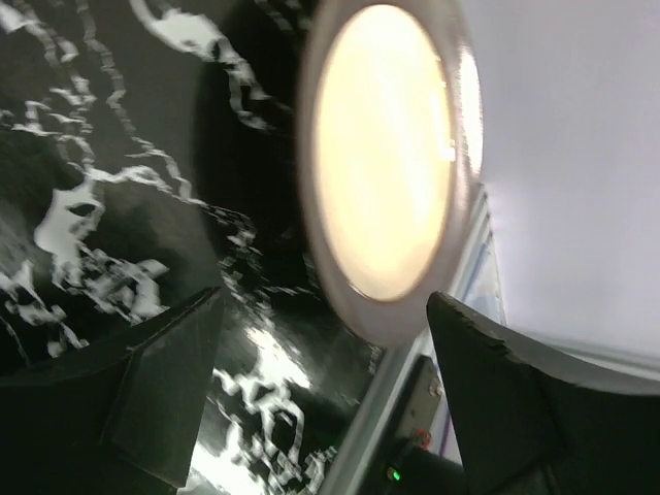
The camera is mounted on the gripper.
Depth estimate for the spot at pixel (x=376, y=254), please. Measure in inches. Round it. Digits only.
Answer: 10
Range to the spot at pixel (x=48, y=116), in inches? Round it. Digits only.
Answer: 4
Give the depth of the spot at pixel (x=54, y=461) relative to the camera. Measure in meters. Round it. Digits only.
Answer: 0.06
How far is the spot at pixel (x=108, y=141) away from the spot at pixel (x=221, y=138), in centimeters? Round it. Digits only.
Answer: 5
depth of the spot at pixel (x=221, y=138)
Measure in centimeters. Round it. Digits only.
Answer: 16
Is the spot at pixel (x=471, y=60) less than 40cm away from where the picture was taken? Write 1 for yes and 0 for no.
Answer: 1
